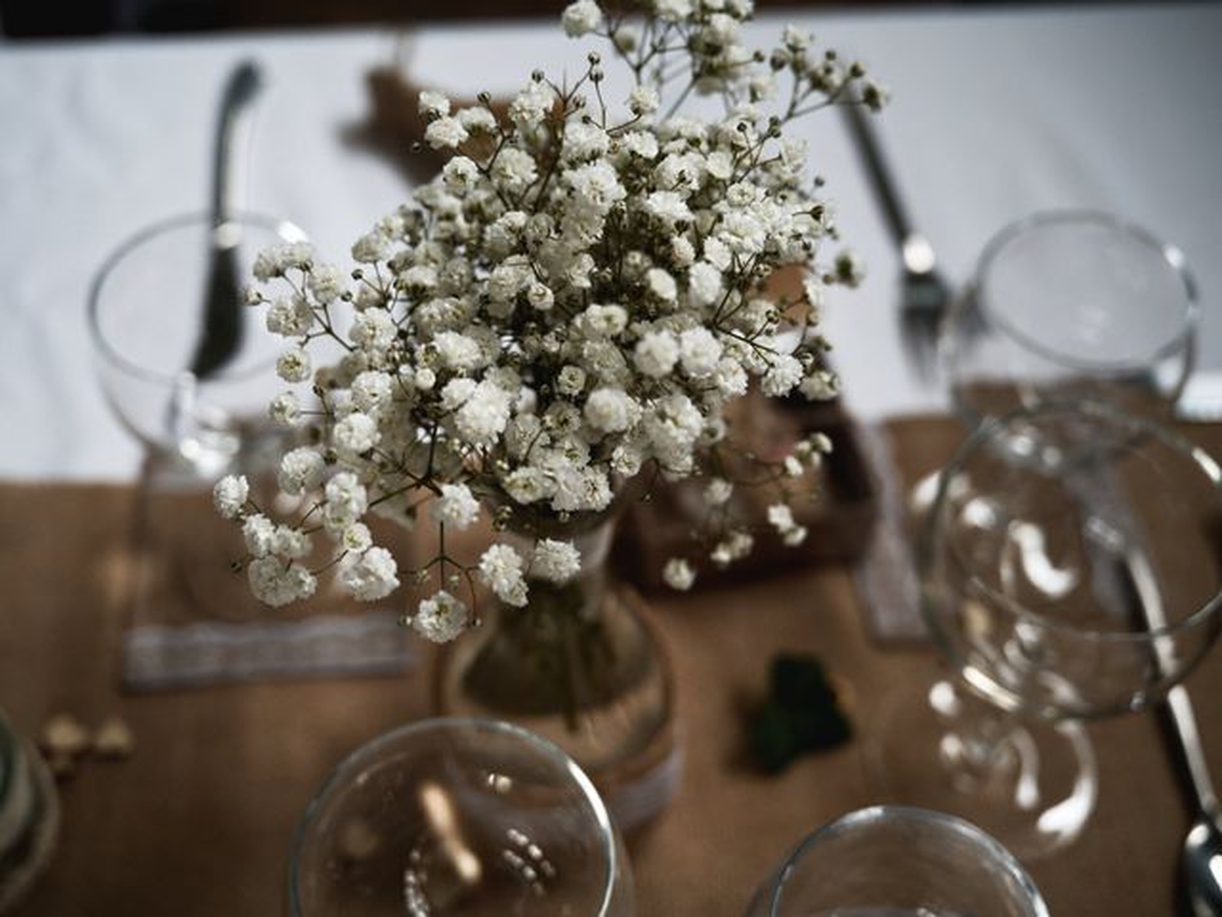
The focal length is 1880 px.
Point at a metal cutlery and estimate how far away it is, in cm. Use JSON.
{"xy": [226, 230], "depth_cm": 77.4}
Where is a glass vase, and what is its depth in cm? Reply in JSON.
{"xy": [577, 673], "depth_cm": 67.3}
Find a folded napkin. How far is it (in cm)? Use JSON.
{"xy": [226, 614], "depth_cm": 74.7}
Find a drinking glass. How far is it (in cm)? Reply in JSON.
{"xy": [172, 337], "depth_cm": 76.9}
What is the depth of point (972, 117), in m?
0.925
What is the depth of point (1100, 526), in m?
0.760
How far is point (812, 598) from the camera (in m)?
0.762
